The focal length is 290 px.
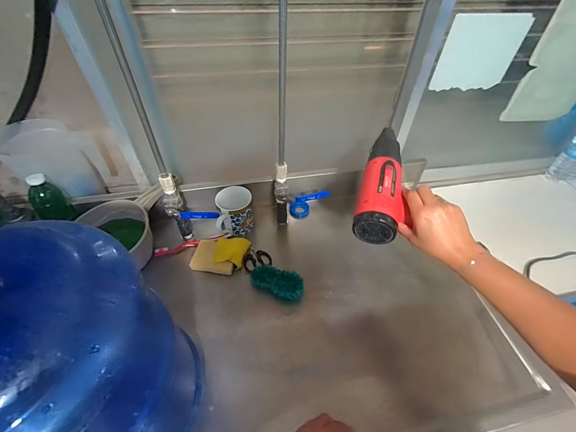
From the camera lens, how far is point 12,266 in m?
0.28

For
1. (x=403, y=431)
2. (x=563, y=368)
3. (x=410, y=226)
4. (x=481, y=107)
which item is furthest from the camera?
(x=481, y=107)

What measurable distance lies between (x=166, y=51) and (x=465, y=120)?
1.12m

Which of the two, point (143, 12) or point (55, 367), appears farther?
point (143, 12)

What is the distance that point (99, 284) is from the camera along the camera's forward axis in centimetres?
28.0

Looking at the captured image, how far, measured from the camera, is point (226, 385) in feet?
1.83

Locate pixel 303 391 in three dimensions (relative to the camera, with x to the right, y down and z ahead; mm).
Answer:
(31, 337, 570)

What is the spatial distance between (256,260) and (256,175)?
0.35 m

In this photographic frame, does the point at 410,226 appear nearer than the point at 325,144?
Yes

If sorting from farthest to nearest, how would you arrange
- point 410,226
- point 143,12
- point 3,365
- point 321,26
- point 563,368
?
point 321,26, point 143,12, point 410,226, point 563,368, point 3,365

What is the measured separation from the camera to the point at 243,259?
731 millimetres

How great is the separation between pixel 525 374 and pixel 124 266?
731 mm

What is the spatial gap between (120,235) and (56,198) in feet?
0.55

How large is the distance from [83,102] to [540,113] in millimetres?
1189

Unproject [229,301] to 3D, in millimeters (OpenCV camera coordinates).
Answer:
(-131, 192, 670)

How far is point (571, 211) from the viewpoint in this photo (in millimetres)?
1013

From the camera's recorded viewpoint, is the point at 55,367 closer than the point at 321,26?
Yes

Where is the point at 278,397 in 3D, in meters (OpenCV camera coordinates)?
(-0.016, 0.337, 0.554)

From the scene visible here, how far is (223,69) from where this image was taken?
2.785 ft

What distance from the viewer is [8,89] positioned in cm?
68.4

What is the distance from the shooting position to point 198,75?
83.7cm

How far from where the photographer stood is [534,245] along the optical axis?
3.816ft

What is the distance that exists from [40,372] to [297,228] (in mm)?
638
